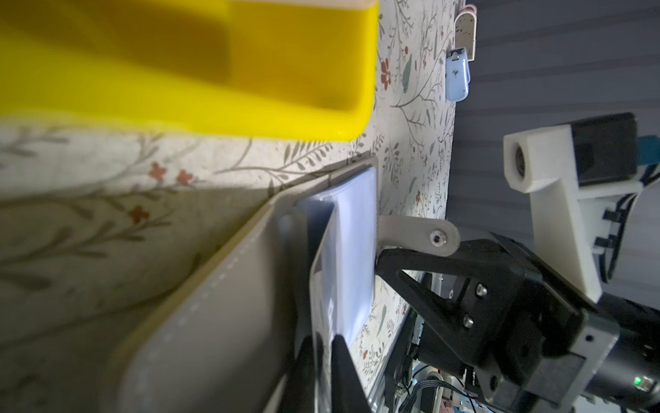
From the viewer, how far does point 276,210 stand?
0.09 meters

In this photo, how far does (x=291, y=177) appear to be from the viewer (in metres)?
0.10

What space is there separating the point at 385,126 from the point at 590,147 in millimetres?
108

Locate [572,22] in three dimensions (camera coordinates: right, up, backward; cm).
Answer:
(38.1, 27.1, -40.8)

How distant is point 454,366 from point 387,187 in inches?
9.55

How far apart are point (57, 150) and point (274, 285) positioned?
0.07 meters

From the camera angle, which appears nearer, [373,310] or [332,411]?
[332,411]

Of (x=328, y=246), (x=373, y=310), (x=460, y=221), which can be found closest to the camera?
(x=328, y=246)

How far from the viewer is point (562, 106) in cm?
43.9

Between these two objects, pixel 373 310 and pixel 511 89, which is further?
pixel 511 89

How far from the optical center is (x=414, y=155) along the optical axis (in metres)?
0.27

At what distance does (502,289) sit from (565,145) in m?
0.08

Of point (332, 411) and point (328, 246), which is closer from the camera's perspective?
point (332, 411)

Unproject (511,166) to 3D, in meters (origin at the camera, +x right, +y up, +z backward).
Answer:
(0.108, 0.022, -0.153)

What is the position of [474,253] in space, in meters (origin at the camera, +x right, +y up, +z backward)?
(0.089, -0.027, -0.158)

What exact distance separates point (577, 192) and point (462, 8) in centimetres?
39.5

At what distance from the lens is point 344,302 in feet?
0.46

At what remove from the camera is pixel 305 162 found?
0.353ft

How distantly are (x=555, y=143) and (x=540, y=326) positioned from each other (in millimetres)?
89

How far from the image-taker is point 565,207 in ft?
0.45

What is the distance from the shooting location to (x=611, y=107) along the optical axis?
0.41 metres

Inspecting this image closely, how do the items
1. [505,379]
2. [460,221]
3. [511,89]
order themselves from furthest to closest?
[460,221] → [511,89] → [505,379]

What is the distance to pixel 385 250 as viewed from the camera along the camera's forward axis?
0.577ft
